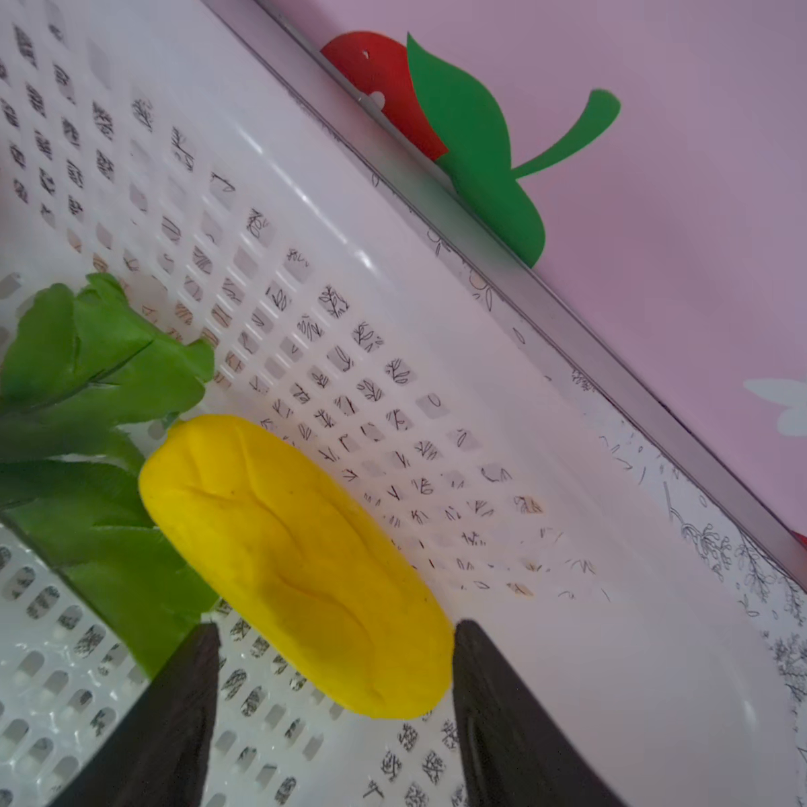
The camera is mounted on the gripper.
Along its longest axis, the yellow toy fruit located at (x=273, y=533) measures 12 cm.
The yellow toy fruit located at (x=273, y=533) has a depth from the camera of 12 cm.
